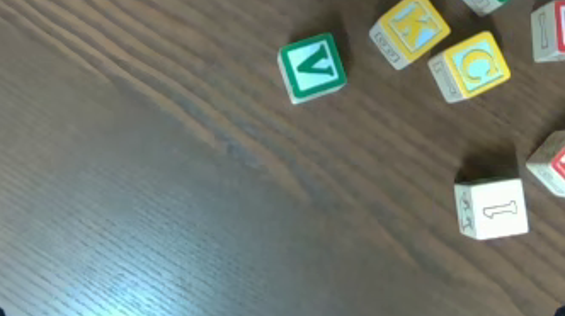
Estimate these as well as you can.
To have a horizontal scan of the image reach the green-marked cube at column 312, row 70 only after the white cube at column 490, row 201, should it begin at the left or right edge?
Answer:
right
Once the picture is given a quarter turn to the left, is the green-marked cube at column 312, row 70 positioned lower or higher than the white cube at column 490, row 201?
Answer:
lower
